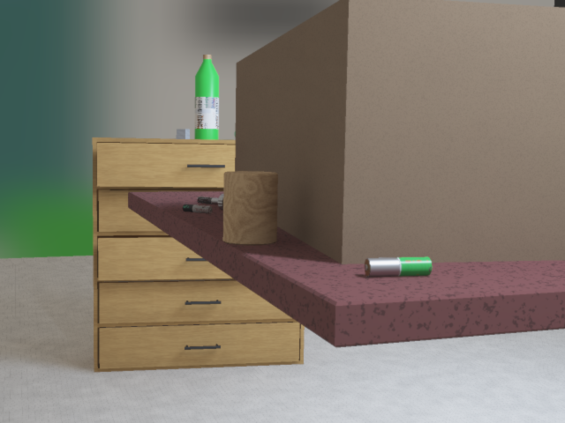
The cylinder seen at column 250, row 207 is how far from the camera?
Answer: 71.7cm
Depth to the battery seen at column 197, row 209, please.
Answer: 101.1cm
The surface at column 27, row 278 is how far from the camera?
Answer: 436.8cm
